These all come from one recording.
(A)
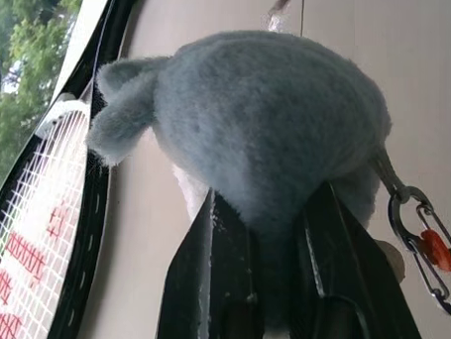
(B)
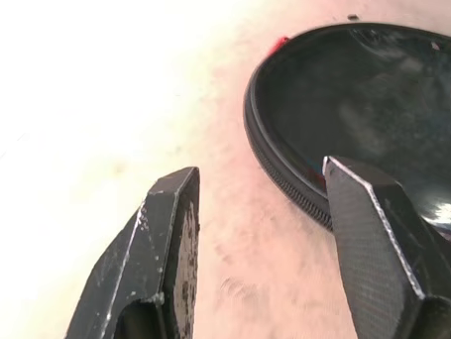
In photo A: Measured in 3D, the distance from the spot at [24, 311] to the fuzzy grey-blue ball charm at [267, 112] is 12 inches.
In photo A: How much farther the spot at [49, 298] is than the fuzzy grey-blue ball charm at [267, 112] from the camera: 8 inches.
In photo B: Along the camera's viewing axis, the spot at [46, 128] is 7 inches out.
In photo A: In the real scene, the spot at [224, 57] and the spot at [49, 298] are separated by 11 inches, point to point.
